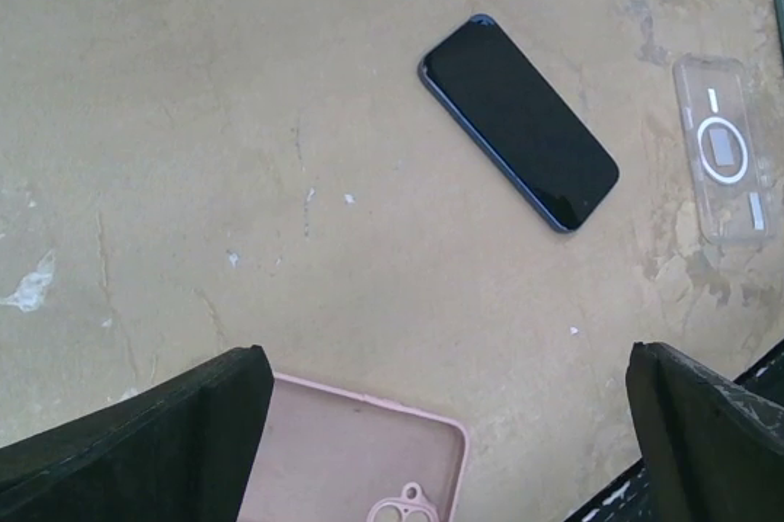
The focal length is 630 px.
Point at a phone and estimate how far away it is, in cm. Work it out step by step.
Position in the image: (480, 77)
Edge pixels: (447, 38), (593, 207)
Apparent size = sqrt((593 - 447)^2 + (207 - 38)^2) = 223 px
Physical size: about 14.5 cm
Distance from the camera = focal length * physical size / apparent size = 630 * 14.5 / 223 = 41.0 cm
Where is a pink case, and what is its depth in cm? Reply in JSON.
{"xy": [360, 457], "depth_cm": 33.2}
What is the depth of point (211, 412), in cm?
11.6
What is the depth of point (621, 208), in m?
0.44
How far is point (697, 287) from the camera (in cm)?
45.9
